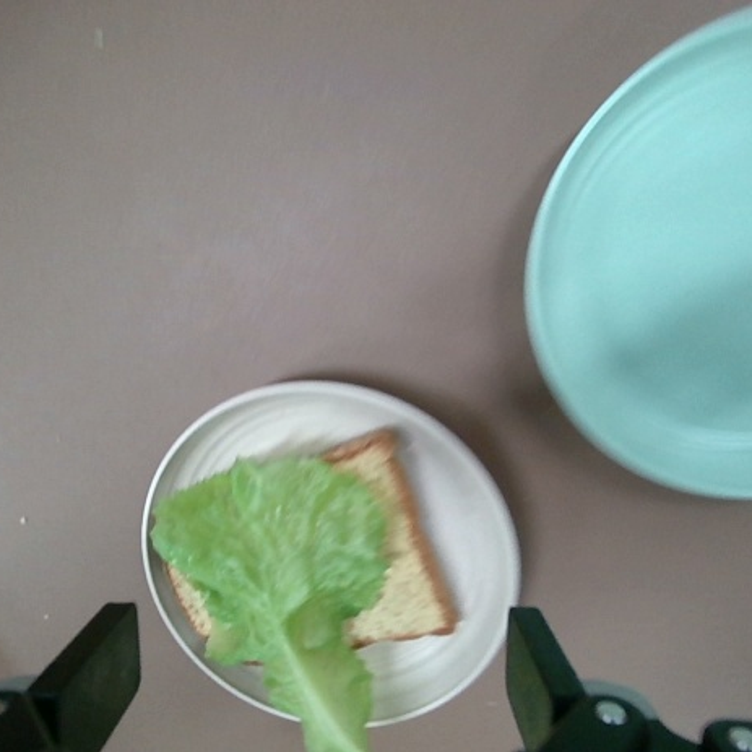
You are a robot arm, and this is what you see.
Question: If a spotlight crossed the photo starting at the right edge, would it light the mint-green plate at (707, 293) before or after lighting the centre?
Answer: before

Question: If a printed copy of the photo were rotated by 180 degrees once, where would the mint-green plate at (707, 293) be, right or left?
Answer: left

